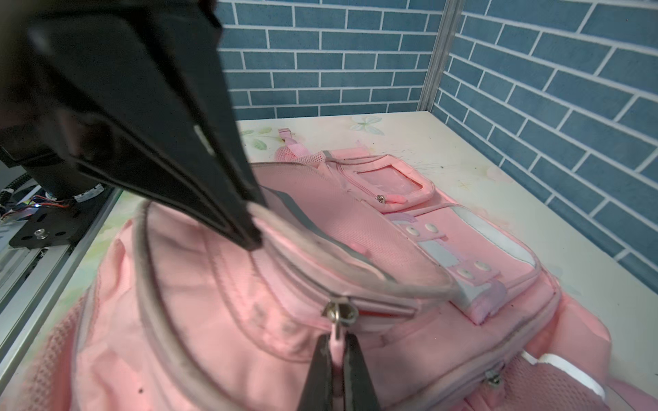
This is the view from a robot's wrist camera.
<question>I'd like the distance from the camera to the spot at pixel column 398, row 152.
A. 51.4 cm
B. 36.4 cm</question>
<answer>A</answer>
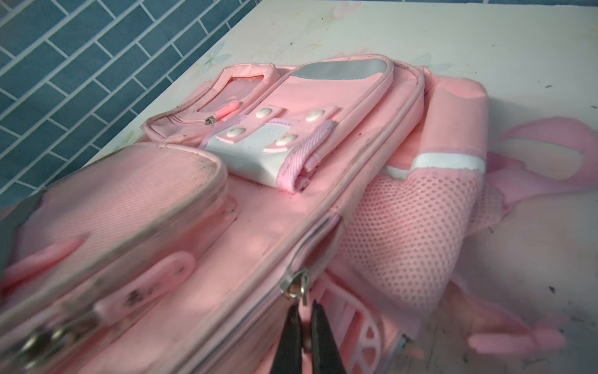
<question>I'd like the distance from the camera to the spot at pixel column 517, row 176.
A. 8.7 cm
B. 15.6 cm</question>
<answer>B</answer>
